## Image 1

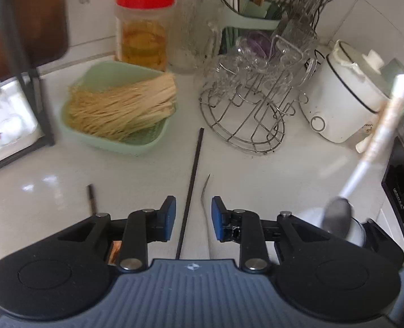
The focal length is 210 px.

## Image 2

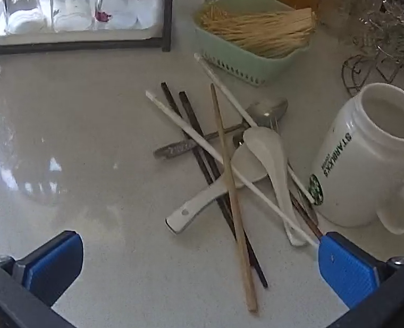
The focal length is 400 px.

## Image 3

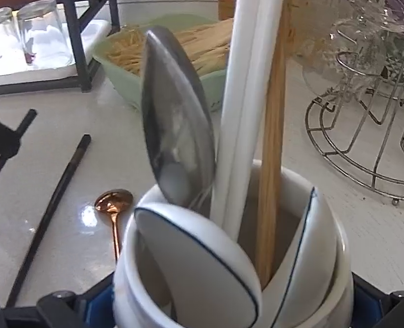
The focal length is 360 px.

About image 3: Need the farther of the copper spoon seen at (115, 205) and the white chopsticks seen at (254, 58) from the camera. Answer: The copper spoon.
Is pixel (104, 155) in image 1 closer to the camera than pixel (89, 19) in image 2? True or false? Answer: True.
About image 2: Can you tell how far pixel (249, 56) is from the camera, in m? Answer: 0.432 m.
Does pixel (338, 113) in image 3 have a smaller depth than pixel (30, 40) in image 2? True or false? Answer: True.
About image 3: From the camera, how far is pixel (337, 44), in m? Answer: 0.292 m.
